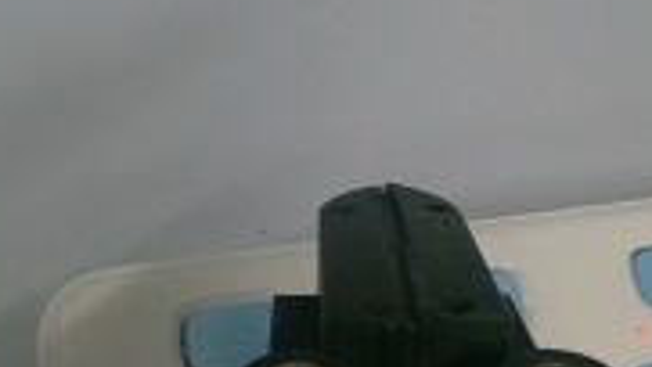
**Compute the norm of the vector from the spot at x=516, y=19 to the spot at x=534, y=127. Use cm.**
approx 3 cm

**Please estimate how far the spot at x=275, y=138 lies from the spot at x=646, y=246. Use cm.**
approx 8 cm

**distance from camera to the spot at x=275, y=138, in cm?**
18 cm from the camera.

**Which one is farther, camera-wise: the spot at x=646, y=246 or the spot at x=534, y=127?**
Farther: the spot at x=534, y=127

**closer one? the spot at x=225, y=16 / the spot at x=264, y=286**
The spot at x=264, y=286, it seems.

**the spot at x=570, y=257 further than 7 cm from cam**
yes

